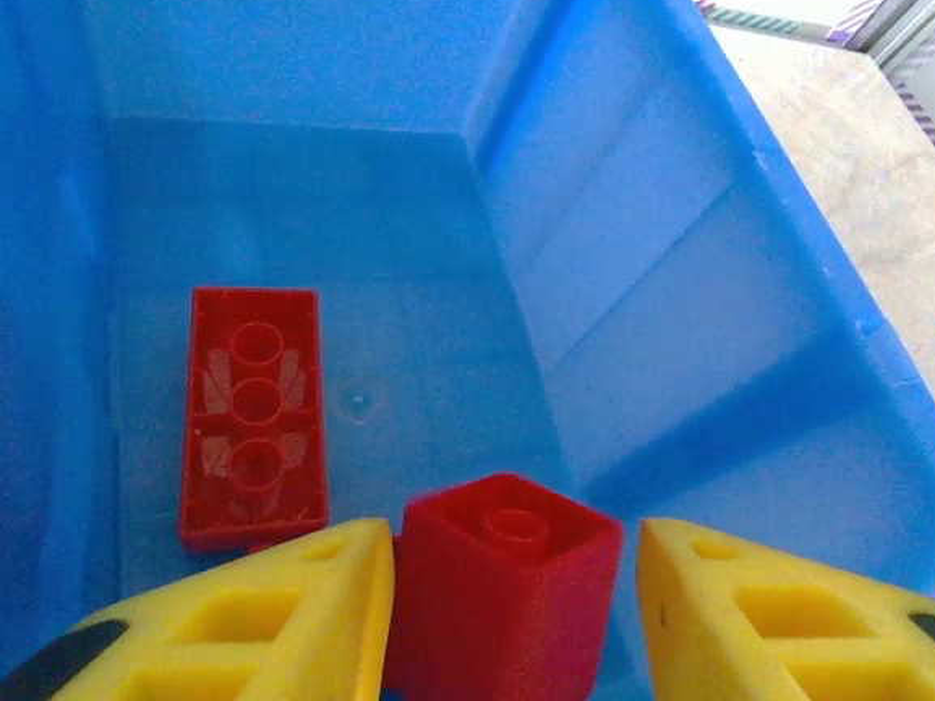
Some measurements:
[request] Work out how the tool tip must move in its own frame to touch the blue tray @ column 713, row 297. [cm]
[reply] right by 4.6 cm, up by 1.2 cm, forward by 6.4 cm
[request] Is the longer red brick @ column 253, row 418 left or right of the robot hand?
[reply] left
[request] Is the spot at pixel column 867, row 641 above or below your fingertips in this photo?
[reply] below
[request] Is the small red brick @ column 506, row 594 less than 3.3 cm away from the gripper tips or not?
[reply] yes
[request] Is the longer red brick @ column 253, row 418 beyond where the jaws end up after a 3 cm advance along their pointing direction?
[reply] yes
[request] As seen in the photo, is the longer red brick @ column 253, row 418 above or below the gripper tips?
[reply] above
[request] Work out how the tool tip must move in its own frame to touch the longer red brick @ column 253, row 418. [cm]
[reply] left by 6.5 cm, down by 2.2 cm, forward by 6.5 cm
